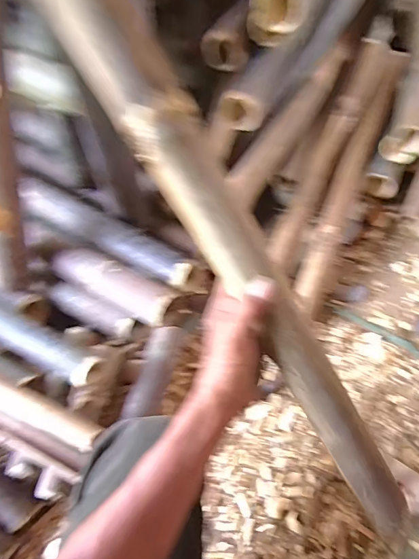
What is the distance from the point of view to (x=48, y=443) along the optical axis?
0.625 meters

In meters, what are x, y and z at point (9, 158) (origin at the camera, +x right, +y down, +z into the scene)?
(-0.300, -0.170, 0.706)

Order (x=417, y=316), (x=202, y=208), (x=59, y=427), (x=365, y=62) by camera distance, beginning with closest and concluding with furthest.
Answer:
1. (x=202, y=208)
2. (x=59, y=427)
3. (x=417, y=316)
4. (x=365, y=62)

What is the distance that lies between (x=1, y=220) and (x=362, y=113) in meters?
0.730

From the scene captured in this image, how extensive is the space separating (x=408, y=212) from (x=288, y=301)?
1.998 feet

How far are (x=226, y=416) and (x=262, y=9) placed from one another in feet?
1.987

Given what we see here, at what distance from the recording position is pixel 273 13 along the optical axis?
25.44 inches

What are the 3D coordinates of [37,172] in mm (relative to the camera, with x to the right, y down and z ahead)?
(-360, -209, 970)

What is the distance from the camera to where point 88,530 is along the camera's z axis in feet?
1.042

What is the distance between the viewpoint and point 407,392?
2.133 ft

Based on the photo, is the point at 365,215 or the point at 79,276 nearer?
the point at 79,276

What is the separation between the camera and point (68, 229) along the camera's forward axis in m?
0.831

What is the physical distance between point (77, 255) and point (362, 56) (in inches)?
29.67

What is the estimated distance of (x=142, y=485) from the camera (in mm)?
331

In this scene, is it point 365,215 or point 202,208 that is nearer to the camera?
point 202,208

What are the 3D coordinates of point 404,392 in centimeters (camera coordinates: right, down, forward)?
(37.3, 21.9, 65.1)

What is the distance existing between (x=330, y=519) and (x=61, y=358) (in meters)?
0.552

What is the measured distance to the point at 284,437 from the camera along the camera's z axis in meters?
0.646

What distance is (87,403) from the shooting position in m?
0.667

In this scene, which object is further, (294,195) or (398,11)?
(398,11)

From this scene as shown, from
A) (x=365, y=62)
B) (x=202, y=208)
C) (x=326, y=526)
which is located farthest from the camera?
(x=365, y=62)

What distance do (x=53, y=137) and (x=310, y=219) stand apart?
1.991ft

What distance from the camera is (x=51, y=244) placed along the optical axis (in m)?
0.815
